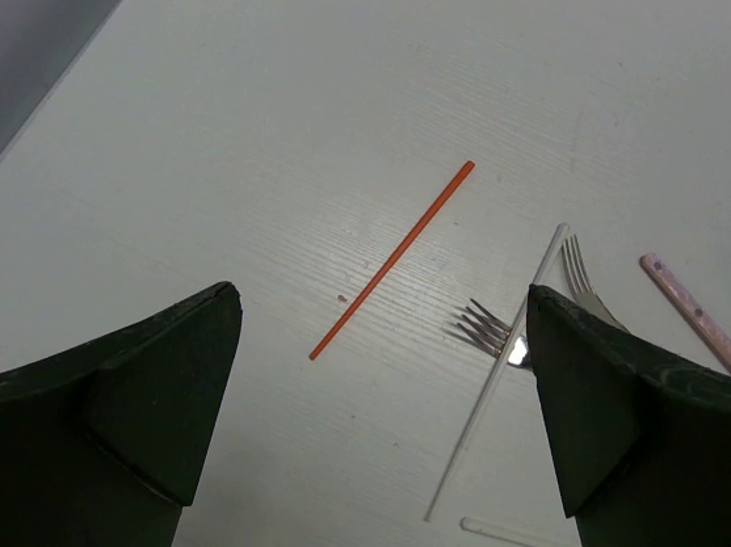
The side-to-side move that centers the gripper on the fork at 488,329 is 0.069 m to the right.
Distance from the fingertips to the pale chopstick at 495,377: 0.240 m.
Along where the gripper points, the separation between its tips and the fork at 488,329 is 0.103 m.
From the end effector fingertips to the red chopstick at 391,260 it is 0.223 m.
